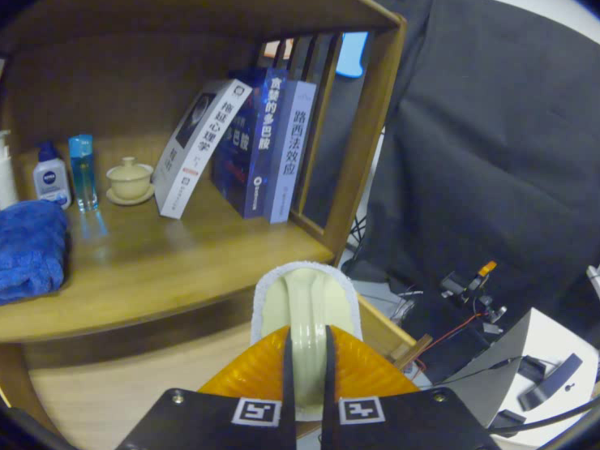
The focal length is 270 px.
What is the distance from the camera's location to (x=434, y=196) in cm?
93.8

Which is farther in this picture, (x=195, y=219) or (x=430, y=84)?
(x=430, y=84)

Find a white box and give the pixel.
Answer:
[550,349]

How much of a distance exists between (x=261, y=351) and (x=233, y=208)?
1.176 feet

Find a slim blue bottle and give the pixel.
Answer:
[83, 170]

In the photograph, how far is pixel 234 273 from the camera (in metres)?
0.305

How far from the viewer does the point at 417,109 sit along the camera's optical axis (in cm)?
91.1

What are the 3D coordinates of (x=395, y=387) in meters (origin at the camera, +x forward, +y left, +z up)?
(0.077, -0.035, -0.070)

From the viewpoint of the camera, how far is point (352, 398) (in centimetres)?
7.3

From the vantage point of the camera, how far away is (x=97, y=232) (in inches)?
12.07

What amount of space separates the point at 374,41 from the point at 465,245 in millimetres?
874

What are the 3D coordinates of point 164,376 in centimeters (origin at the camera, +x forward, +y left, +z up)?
(24.9, 17.4, -21.6)

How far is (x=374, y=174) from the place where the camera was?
3.692 feet

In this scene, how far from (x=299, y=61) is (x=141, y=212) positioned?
0.381m

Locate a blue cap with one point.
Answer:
(47, 152)

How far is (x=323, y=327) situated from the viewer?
13.3cm

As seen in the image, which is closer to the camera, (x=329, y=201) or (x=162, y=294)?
(x=162, y=294)

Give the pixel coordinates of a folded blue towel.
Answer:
(13, 251)

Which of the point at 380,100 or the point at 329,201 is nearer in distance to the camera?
the point at 380,100

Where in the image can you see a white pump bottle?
[2,170]

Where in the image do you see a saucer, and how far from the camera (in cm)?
(127, 202), 36.6 cm

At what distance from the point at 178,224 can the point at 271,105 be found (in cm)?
23.8

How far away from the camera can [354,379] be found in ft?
0.283
